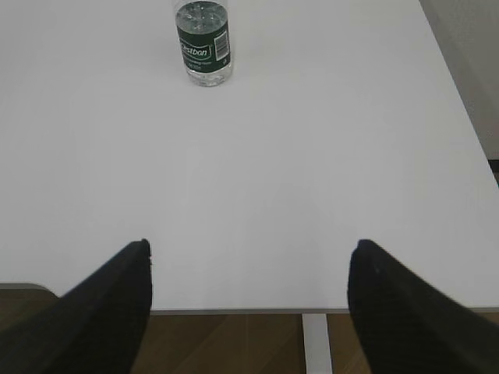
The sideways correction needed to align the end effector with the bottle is 4.1 cm left.
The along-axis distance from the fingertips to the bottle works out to 33.6 cm.
